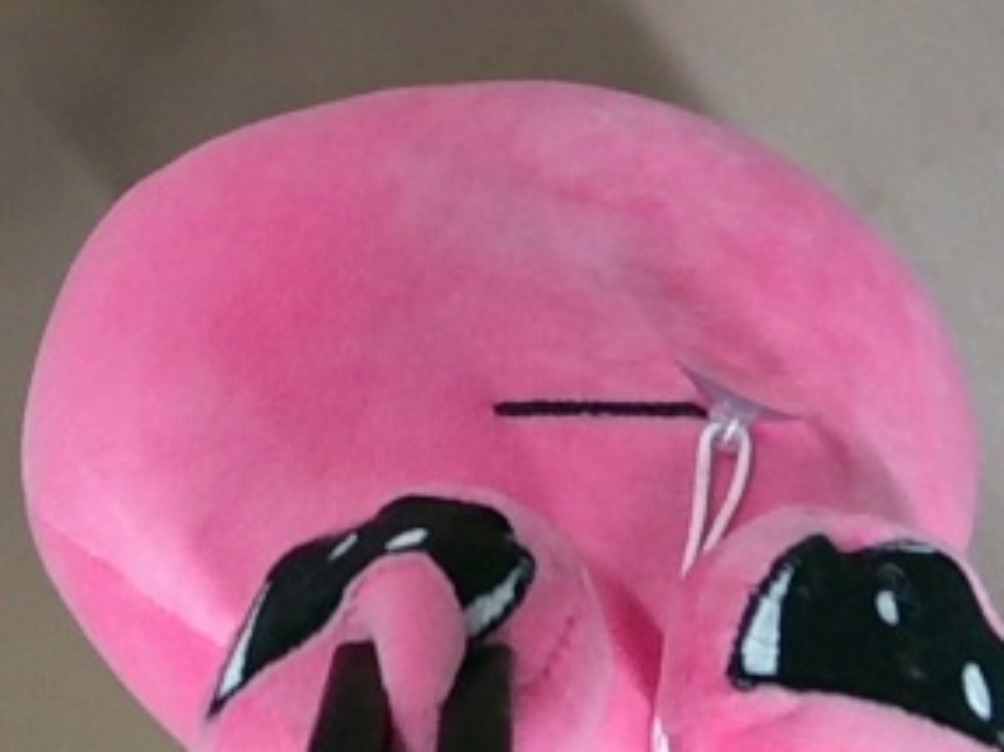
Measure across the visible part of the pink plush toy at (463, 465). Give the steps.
Physical span ≈ 15.2 cm
Edge pixels: (33, 401), (967, 541)
Span in the image = √((967 − 33)² + (541 − 401)²) = 944 px
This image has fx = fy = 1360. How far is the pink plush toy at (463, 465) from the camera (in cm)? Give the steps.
Depth = focal length × physical span / span in the image = 1360 × 15.2 / 944 = 21.9 cm
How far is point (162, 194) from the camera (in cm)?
23.5
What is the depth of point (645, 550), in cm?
19.6
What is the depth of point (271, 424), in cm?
21.0
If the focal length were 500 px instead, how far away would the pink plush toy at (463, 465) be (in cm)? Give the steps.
Depth = focal length × physical span / span in the image = 500 × 15.2 / 944 = 8.1 cm
